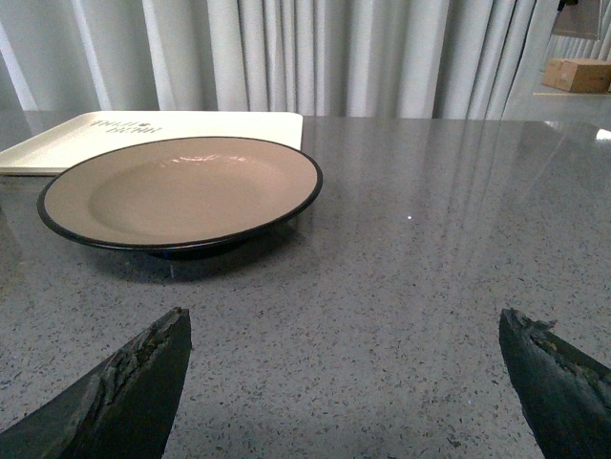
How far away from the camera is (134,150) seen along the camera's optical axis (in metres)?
0.384

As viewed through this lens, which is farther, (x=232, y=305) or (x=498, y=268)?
(x=498, y=268)

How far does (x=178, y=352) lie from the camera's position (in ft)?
0.297

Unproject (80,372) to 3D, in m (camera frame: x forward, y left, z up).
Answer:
(0.204, 0.122, -0.075)

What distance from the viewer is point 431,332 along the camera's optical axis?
23.3 centimetres

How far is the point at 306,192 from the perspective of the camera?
1.008ft

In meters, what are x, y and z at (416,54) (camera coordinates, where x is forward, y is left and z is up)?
(0.653, -0.192, 0.309)

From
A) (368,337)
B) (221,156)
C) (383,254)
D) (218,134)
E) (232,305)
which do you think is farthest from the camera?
(218,134)

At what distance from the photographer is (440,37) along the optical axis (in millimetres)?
625

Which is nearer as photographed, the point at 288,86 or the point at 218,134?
the point at 218,134

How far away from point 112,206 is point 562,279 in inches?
14.40

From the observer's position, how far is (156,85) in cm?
69.2

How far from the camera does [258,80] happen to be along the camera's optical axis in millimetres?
675

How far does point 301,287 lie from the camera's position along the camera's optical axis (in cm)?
26.9

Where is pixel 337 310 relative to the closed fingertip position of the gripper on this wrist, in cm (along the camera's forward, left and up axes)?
(14.8, -1.3, -2.7)

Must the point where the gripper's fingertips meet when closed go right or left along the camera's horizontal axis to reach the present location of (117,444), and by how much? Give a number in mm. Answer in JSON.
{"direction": "left", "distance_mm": 42}

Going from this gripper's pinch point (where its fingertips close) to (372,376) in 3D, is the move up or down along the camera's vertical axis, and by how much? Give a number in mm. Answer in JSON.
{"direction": "down", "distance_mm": 54}

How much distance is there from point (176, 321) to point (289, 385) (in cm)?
12.4

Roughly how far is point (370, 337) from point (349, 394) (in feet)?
0.143

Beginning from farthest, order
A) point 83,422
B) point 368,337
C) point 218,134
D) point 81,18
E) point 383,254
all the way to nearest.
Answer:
1. point 81,18
2. point 218,134
3. point 383,254
4. point 368,337
5. point 83,422

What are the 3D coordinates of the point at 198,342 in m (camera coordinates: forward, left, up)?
(0.223, 0.063, -0.064)

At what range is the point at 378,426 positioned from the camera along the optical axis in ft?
0.585

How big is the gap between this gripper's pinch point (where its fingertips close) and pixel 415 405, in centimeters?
11.8

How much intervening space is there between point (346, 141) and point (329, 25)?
0.686ft

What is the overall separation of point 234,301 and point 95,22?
64.4cm

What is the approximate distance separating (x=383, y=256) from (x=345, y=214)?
0.077m
